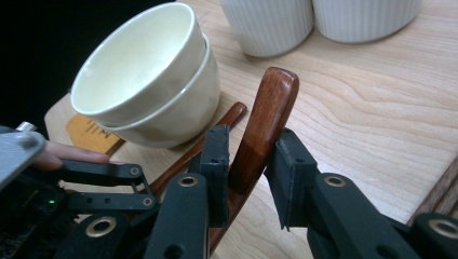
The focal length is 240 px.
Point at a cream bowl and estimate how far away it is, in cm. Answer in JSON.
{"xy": [175, 123], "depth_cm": 18.1}
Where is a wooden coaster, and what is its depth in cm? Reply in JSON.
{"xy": [91, 137], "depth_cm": 29.6}
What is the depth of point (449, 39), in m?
0.18
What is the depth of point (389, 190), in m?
0.14
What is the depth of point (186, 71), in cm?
16.4
